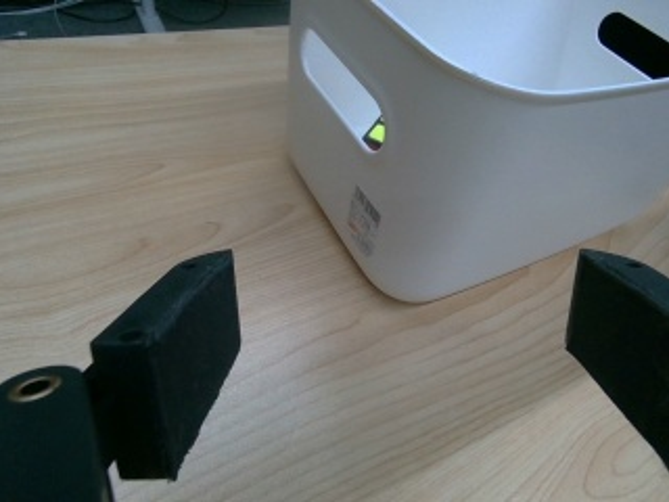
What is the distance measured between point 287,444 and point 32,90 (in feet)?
1.01

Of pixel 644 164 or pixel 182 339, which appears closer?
pixel 182 339

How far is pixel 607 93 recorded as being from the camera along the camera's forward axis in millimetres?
159

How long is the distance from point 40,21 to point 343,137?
1.79m

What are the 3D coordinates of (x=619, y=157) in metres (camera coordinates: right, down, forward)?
(0.140, -0.046, 0.214)

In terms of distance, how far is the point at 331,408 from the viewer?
221mm

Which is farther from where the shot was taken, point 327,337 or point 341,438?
point 327,337

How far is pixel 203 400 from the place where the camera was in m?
0.08

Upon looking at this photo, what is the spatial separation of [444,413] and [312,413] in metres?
0.07

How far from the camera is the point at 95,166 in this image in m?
0.30

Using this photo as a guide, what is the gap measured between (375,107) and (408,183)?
0.17 m

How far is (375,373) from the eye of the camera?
0.24 meters

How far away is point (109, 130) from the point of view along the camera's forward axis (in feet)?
1.05

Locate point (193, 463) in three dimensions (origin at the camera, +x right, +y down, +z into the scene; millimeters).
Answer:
(-60, 92, 198)

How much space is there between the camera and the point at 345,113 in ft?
1.10

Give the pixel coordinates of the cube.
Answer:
[373, 130]

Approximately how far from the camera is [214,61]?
1.308ft

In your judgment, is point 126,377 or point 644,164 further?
point 644,164
